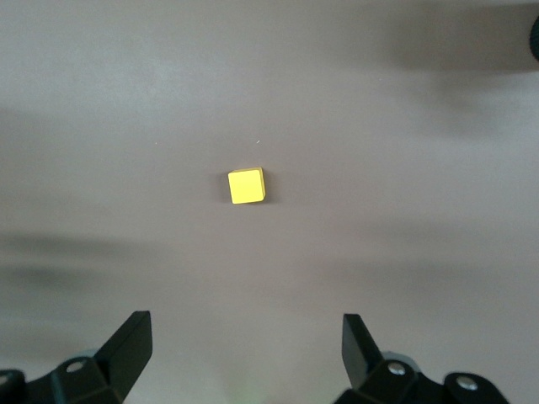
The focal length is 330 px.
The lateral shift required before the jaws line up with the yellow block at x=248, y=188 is 2 centimeters to the left.
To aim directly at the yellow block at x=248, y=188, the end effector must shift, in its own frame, up.
